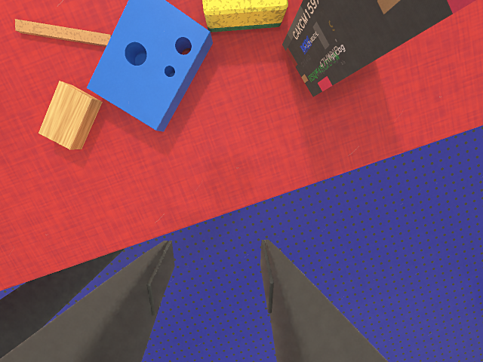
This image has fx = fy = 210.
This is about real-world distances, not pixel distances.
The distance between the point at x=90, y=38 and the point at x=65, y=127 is 0.088 m.
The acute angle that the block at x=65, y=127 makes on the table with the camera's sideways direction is 60 degrees.
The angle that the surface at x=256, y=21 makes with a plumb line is 2 degrees.
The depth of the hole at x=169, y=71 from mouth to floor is 0.015 m.
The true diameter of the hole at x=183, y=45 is 0.015 m.
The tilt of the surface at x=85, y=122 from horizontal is 89 degrees.
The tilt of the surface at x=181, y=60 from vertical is 90 degrees.
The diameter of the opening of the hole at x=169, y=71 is 0.010 m.
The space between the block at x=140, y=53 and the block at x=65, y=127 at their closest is 0.007 m.
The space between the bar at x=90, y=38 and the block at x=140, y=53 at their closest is 0.009 m.
